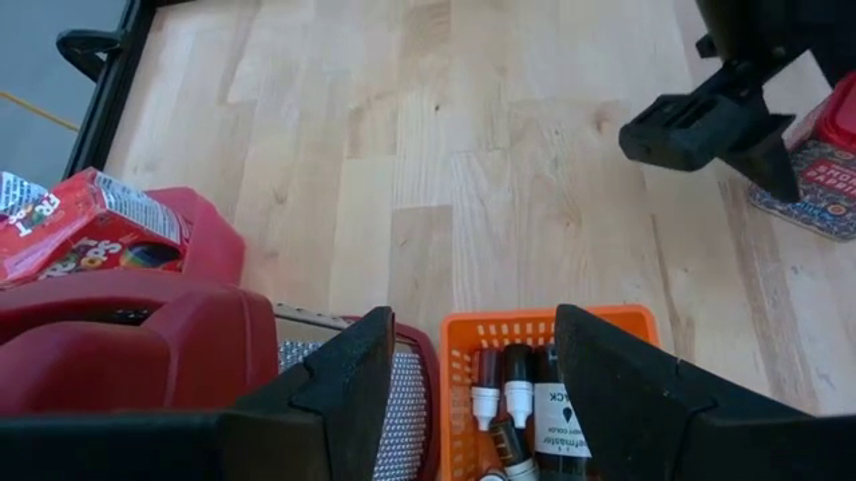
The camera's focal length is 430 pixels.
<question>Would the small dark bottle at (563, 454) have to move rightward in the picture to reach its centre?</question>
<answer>No</answer>
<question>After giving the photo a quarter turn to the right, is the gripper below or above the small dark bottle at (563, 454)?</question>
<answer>Above</answer>
